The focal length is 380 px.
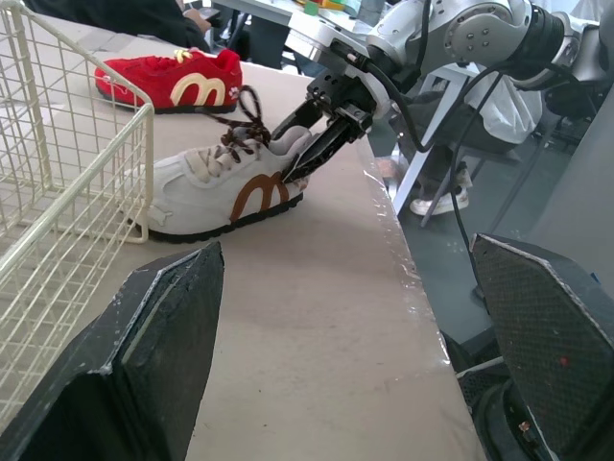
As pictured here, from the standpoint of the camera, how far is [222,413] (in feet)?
0.680

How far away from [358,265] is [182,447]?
0.870ft

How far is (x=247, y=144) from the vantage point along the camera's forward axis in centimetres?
29.9

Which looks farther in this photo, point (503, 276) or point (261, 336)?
point (261, 336)

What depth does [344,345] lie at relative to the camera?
25.9cm

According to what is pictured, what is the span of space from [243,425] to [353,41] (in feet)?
0.901

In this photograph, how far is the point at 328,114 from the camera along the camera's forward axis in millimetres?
336

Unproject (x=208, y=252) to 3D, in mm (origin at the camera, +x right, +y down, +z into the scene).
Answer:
(-23, 6, 88)

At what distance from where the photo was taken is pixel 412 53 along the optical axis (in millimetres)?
329

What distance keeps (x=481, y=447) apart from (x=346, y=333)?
0.105 m

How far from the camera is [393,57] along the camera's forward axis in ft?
1.070

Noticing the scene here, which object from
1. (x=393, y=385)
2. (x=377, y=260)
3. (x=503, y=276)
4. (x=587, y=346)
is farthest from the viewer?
(x=377, y=260)

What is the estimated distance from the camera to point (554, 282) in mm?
69

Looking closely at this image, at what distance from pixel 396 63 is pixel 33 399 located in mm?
344

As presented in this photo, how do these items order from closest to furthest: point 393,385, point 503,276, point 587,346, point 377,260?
1. point 587,346
2. point 503,276
3. point 393,385
4. point 377,260

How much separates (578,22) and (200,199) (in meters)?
0.343

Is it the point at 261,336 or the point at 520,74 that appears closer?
the point at 261,336

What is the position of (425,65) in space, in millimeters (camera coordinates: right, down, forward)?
(105, -146, 341)

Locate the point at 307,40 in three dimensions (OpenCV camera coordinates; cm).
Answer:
(-0.2, -14.1, 28.4)

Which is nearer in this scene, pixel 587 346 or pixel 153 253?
pixel 587 346

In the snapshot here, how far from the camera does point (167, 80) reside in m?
0.434

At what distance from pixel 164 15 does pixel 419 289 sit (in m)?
0.868

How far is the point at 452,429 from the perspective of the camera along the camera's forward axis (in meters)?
0.231
